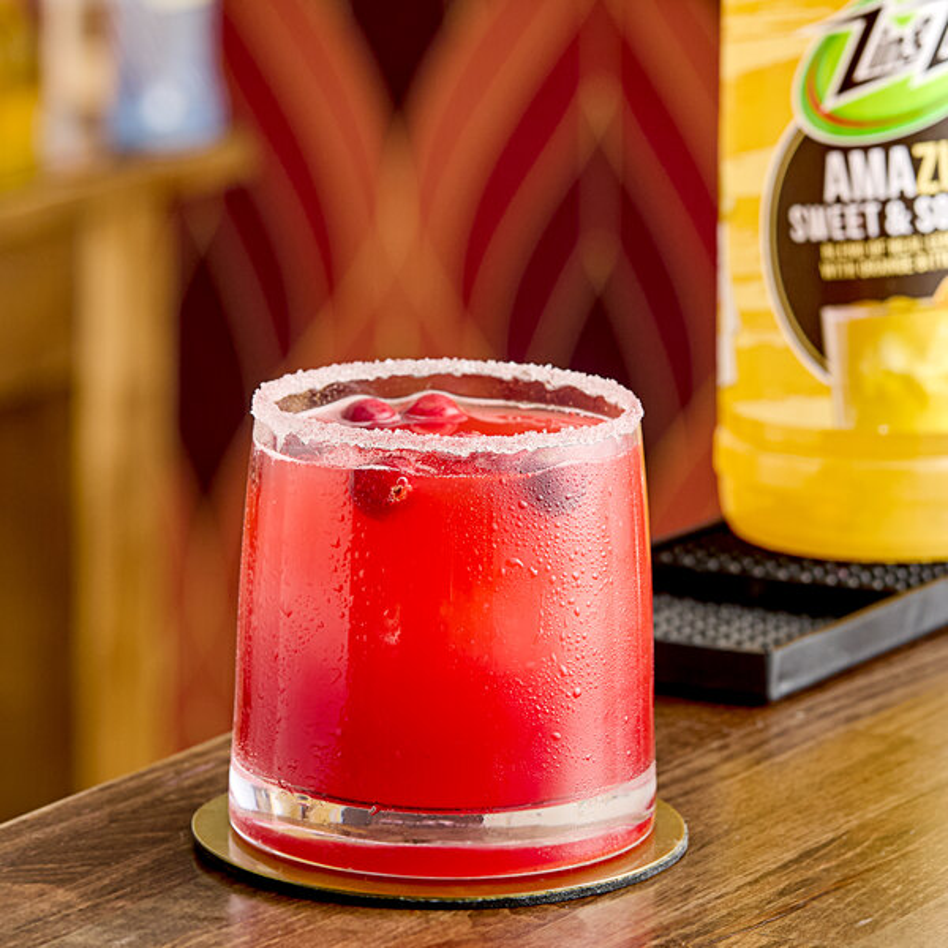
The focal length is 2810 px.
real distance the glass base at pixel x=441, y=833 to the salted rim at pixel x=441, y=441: 7.9 centimetres.
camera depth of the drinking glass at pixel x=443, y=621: 55.7 centimetres.
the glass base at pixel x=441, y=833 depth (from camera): 56.3 centimetres.
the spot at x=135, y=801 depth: 61.5 centimetres.
